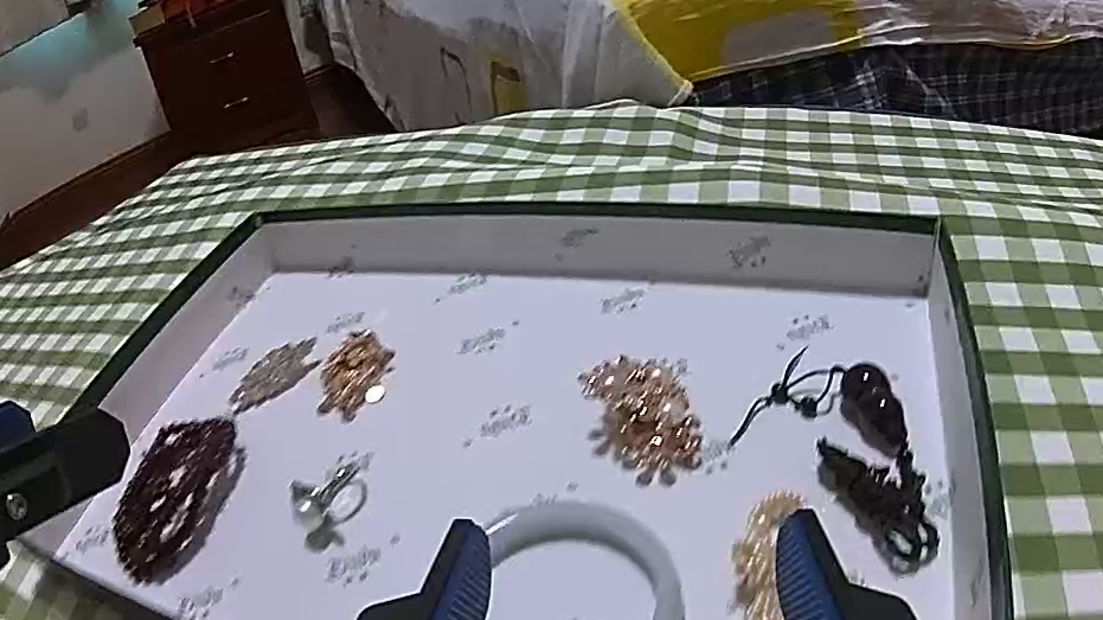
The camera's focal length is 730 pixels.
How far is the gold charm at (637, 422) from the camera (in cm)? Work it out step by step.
Actual span ~ 3.4 cm
Edges: (595, 438), (689, 403)
Span in the image = sqrt((689 - 595)**2 + (438 - 403)**2) = 100 px
Depth = focal length * actual span / span in the image = 730 * 3.4 / 100 = 24.8 cm
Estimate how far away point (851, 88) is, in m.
0.57
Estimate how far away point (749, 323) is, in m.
0.28
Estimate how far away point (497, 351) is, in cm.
28.4
